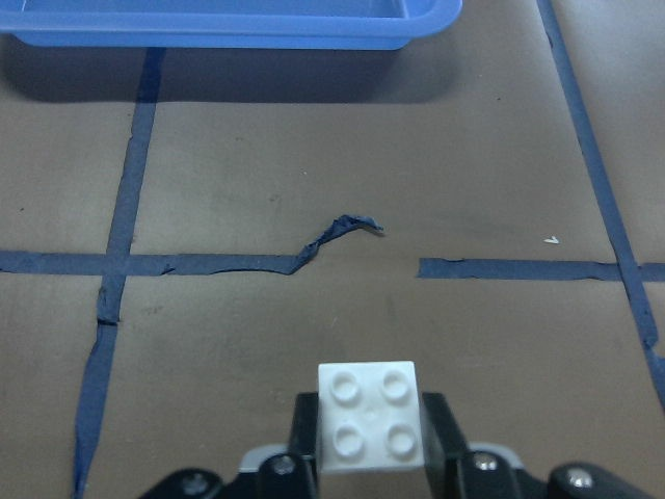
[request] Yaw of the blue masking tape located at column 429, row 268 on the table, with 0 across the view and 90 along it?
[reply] About 1 degree.
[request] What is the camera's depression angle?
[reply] About 64 degrees.
